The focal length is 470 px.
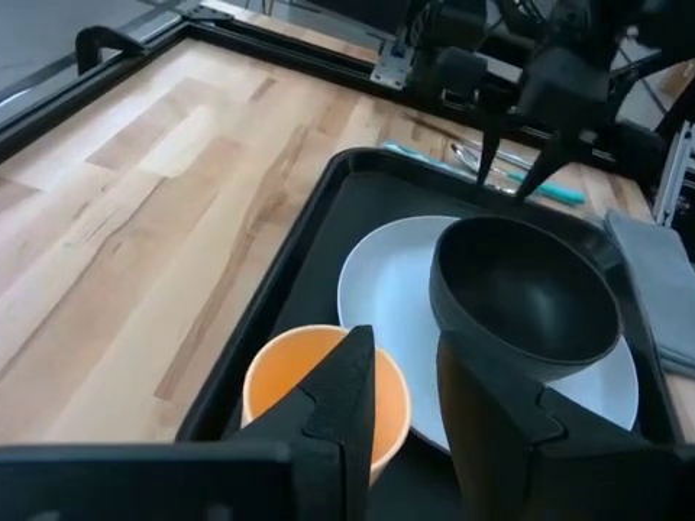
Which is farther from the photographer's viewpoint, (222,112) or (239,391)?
(222,112)

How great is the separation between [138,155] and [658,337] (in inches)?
21.91

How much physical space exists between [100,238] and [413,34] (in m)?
0.498

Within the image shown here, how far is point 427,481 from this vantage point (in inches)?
12.44

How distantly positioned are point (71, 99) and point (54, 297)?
0.270 metres

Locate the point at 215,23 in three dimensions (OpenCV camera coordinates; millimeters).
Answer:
(-205, -366, 732)

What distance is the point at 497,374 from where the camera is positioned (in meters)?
0.079

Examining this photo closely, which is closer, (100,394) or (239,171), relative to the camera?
(100,394)

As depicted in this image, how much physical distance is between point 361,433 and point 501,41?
103.7 cm

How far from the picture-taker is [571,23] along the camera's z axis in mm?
330

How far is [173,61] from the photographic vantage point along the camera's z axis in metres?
0.647

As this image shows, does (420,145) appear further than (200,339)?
Yes

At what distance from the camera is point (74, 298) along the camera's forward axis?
0.356m

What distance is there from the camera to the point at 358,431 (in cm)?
6.4

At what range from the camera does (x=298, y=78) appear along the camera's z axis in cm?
69.6

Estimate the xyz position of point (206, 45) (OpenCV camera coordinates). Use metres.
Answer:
(-0.210, -0.320, 0.705)

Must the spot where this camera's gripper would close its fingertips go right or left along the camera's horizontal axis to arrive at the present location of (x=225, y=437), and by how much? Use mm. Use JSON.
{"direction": "left", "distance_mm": 94}

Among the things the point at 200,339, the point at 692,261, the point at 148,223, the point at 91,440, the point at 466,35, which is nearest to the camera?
the point at 91,440

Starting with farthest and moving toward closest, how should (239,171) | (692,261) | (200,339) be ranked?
(692,261) > (239,171) > (200,339)

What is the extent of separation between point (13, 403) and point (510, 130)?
0.678 meters

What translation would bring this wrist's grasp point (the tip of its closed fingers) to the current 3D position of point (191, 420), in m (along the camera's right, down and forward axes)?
(-0.114, 0.082, 0.193)

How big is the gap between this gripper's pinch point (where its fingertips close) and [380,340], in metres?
0.275

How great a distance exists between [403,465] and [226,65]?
23.06 inches

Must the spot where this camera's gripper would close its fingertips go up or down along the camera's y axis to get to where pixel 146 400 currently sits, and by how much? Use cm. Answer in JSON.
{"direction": "down", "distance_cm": 7.3}

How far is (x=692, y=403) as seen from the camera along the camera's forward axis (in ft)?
1.369

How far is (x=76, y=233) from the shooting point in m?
0.399

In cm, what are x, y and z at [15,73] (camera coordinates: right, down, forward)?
(-164.0, -92.5, 236.0)
